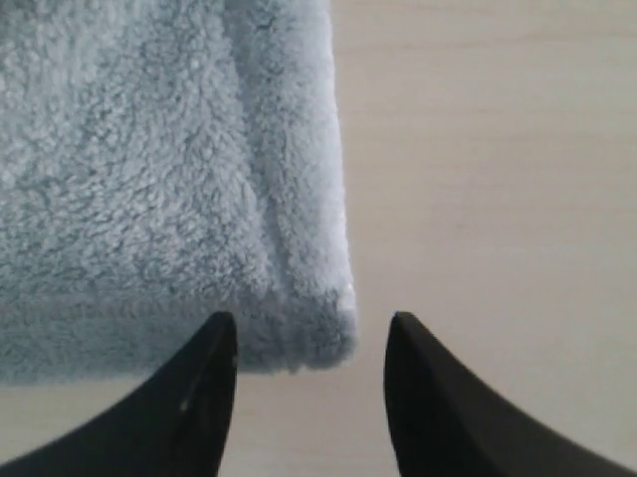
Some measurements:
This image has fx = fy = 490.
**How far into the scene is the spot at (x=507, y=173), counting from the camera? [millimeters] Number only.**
126

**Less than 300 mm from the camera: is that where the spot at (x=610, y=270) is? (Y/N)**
Y

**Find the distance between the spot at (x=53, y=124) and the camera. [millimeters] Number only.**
116

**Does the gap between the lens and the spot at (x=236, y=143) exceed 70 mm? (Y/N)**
Y

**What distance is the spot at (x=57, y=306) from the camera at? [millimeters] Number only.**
133

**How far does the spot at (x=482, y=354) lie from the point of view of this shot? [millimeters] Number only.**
144

